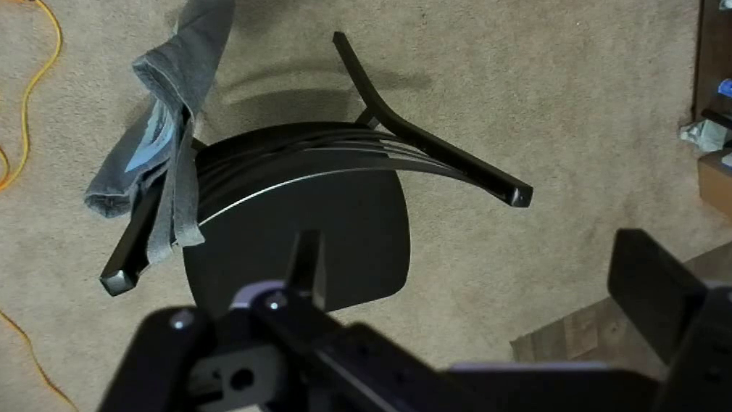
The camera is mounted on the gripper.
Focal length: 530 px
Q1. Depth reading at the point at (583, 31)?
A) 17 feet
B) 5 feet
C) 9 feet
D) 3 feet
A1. B

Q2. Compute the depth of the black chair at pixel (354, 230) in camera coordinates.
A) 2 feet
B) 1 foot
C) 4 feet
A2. C

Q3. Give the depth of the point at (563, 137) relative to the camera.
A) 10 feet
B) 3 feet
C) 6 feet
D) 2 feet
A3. C

